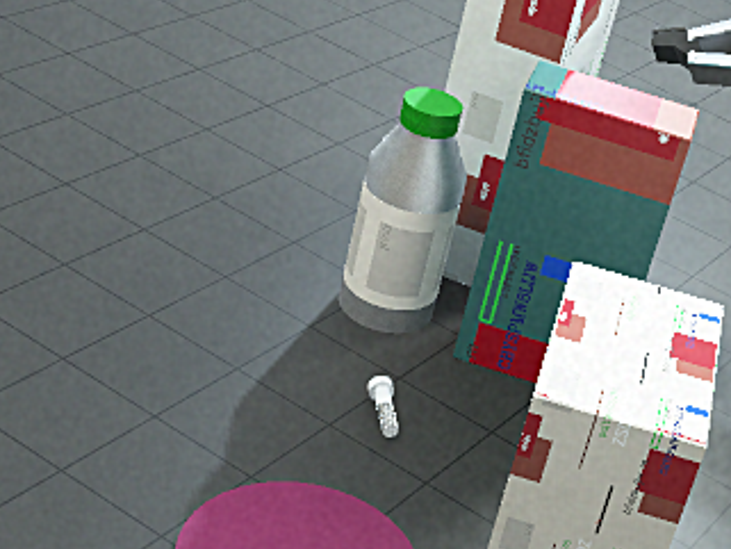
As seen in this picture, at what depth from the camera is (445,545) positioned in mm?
733

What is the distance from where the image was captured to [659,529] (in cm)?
57.8

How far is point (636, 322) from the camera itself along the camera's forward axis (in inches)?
24.24

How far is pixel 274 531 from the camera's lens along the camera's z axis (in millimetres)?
716

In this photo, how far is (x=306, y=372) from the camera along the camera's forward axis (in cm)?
82.4

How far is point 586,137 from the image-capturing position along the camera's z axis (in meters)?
0.78

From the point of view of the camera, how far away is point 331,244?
931 mm

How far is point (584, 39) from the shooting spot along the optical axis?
888 mm
